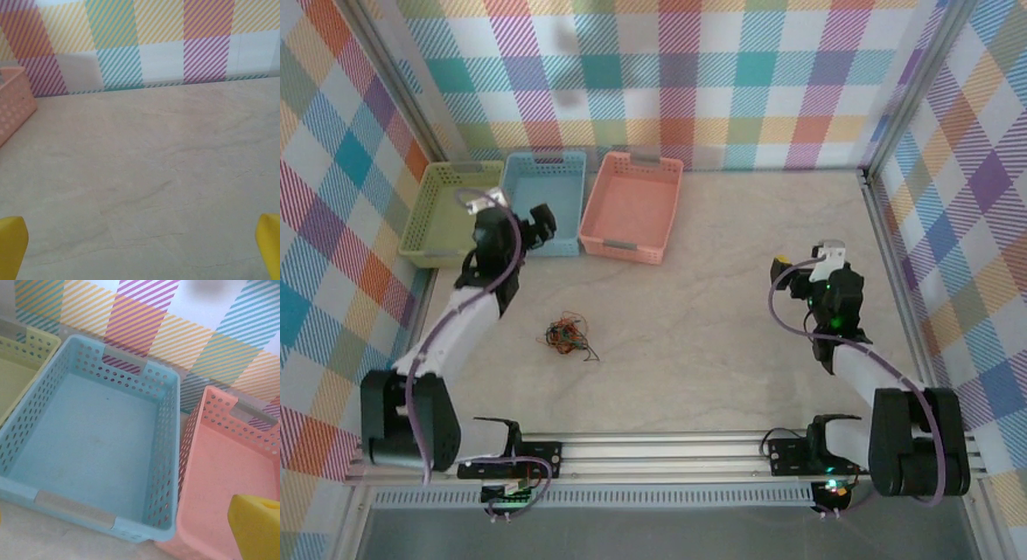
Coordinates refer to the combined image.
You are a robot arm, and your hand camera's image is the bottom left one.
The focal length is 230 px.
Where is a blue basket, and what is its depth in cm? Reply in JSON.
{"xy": [86, 449], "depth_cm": 35.7}
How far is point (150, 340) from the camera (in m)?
0.415
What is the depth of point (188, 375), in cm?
44.8
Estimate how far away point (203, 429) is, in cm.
45.6
